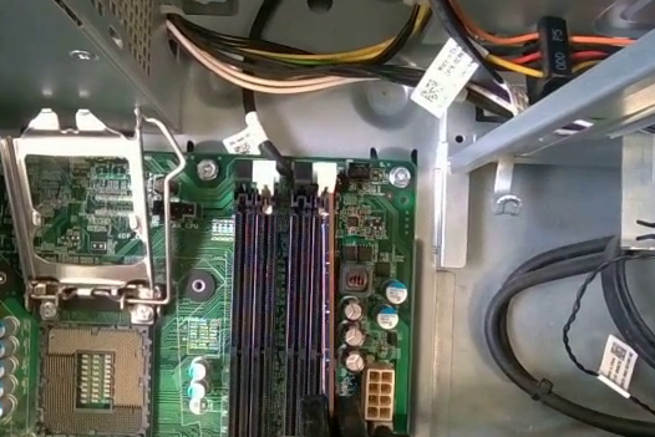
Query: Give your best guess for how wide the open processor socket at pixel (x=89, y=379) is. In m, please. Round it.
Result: 0.04 meters
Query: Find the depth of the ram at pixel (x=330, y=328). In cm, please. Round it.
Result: 18 centimeters
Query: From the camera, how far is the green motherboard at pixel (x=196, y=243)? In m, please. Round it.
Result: 0.18 meters
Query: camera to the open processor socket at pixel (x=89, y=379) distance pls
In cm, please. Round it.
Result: 18 centimeters
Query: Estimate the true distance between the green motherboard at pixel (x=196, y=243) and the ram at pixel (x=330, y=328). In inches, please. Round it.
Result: 2 inches
